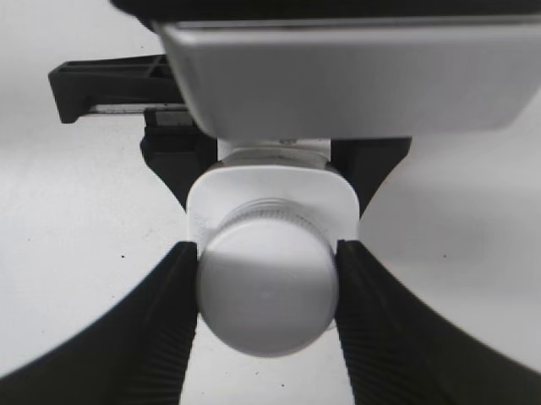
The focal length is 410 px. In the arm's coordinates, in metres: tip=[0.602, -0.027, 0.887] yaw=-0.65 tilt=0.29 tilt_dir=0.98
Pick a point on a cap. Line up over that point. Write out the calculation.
Cap: pixel (267, 296)
Going straight down, the gripper lands at: (268, 274)
Error right in the picture ≈ 0.000 m
Error up in the picture ≈ 0.001 m
Picture right, in the arm's axes = (cos(yaw), sin(yaw)) = (cos(-0.65), sin(-0.65)) = (0.796, -0.605)
Picture up, in the arm's axes = (-sin(yaw), cos(yaw)) = (0.605, 0.796)
Move = error right · picture right + error up · picture up = 0.000 · (0.796, -0.605) + 0.001 · (0.605, 0.796) = (0.001, 0.001) m
Goal = tip + move = (0.602, -0.027) + (0.001, 0.001) = (0.603, -0.026) m
Length of the move = √(0.001² + 0.001²) = 0.001 m
Lined up before moving (within 0.02 m)? 0.001 < 0.02, so yes
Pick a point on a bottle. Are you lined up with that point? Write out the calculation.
Bottle: pixel (270, 190)
Going straight down, the gripper lands at: (268, 274)
Error right in the picture ≈ 0.001 m
Error up in the picture ≈ 0.023 m
Picture right, in the arm's axes = (cos(yaw), sin(yaw)) = (cos(-0.65), sin(-0.65)) = (0.796, -0.605)
Picture up, in the arm's axes = (-sin(yaw), cos(yaw)) = (0.605, 0.796)
Move = error right · picture right + error up · picture up = 0.001 · (0.796, -0.605) + 0.023 · (0.605, 0.796) = (0.015, 0.018) m
Goal = tip + move = (0.602, -0.027) + (0.015, 0.018) = (0.617, -0.009) m
Length of the move = √(0.015² + 0.018²) = 0.023 m
Lined up (within 0.02 m)? 0.023 ≥ 0.02, so no
